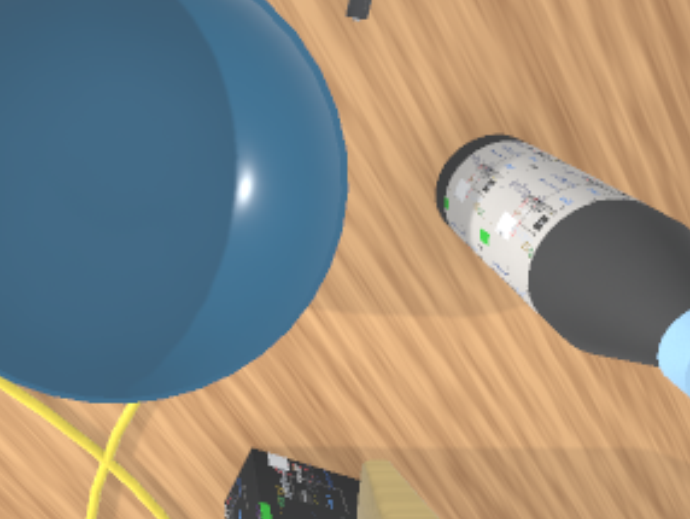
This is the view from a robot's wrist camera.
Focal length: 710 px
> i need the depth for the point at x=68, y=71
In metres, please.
0.320 m, roughly.
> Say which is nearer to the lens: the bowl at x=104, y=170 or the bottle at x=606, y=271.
The bottle is closer to the camera.
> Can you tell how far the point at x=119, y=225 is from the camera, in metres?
I'd say 0.356 m.
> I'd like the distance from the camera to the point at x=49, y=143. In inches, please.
Roughly 13.1 in from the viewpoint.
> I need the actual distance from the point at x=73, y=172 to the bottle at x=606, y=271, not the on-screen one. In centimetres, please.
24.0 cm or so.
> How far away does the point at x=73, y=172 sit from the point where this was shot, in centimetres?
That's 34.1 cm.
